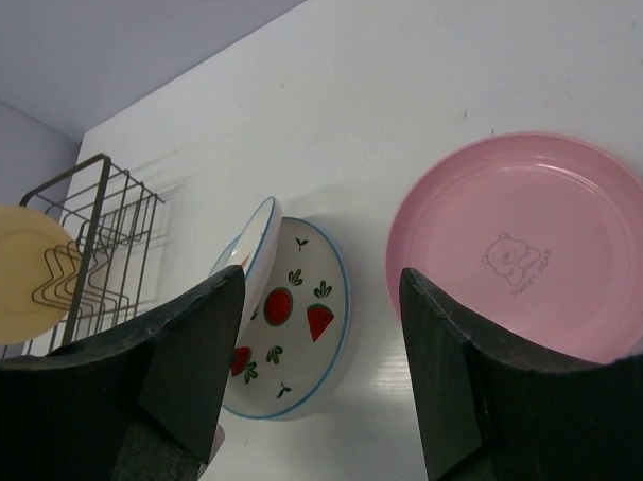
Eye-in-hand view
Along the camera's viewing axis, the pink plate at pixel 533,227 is 32.7 centimeters out.
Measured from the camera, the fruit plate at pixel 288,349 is 41.1 centimeters away.
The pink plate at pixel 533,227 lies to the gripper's right.
